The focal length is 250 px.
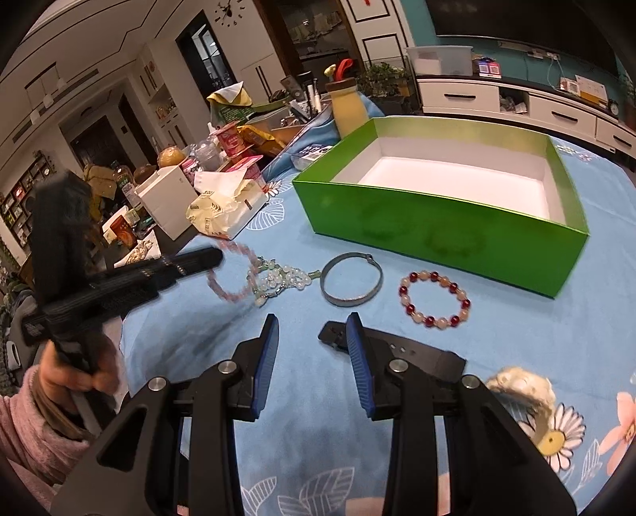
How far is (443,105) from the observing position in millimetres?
1333

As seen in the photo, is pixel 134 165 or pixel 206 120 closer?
pixel 206 120

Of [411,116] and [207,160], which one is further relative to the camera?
[207,160]

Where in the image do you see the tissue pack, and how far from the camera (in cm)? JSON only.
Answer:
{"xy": [223, 210], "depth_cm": 32.8}

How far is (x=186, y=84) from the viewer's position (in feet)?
8.589

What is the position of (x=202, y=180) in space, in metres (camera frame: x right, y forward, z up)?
(-0.192, 0.376, 0.135)

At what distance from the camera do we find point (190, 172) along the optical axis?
64.4cm

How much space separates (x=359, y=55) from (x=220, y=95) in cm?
184.3

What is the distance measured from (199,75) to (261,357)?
13.921 ft

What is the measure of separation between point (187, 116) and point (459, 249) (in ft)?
12.978

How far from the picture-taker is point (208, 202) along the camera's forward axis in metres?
0.358

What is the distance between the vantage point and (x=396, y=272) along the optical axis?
0.706 feet

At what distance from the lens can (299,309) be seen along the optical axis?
0.734ft

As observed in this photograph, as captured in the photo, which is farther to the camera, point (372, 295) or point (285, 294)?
point (285, 294)

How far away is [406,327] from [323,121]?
431 mm

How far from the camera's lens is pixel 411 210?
0.592 feet

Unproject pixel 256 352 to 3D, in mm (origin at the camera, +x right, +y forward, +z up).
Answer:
(-23, 89, -37)

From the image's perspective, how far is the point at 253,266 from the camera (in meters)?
0.286
